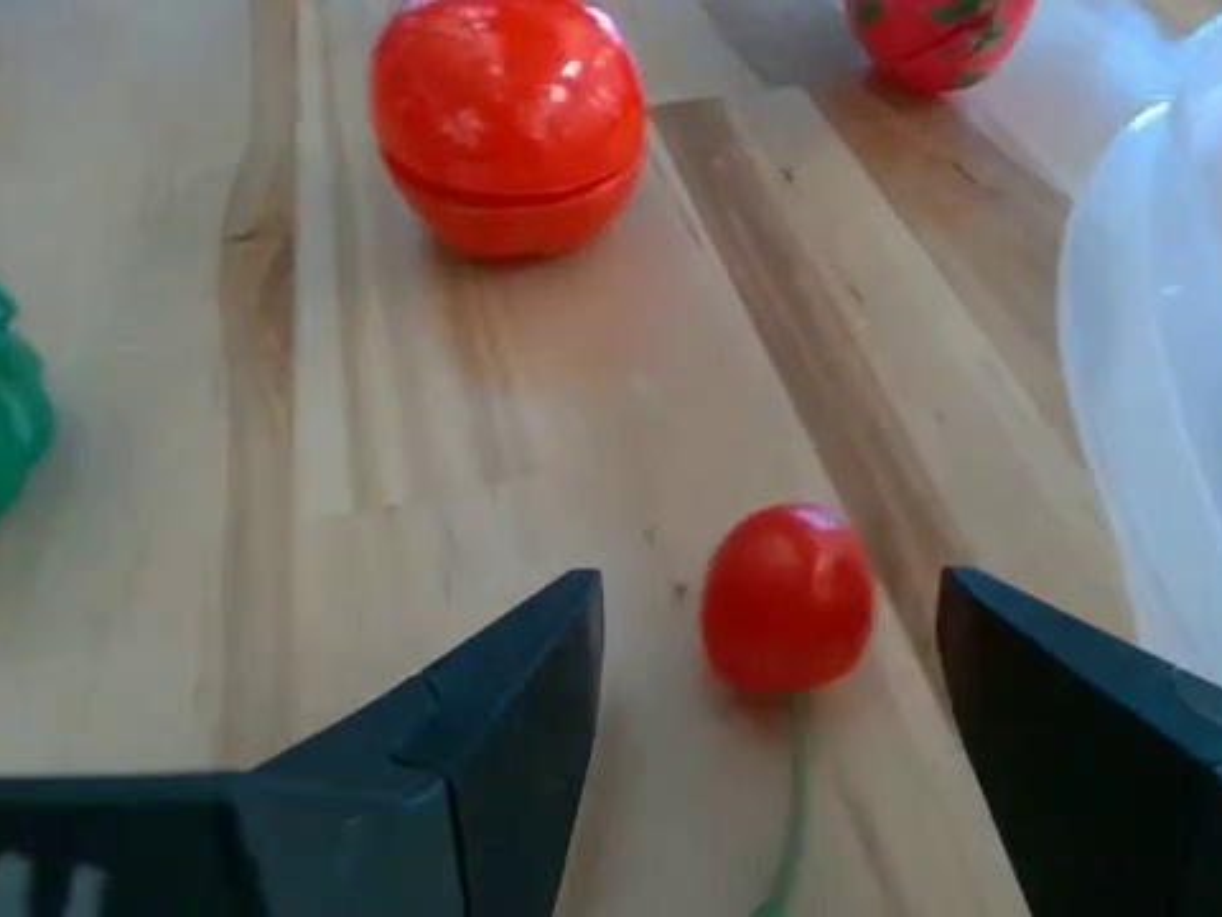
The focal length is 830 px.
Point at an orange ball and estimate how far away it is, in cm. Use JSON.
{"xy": [510, 110], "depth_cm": 15.3}
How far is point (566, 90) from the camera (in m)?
0.157
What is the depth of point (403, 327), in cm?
16.6
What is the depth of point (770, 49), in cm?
24.5
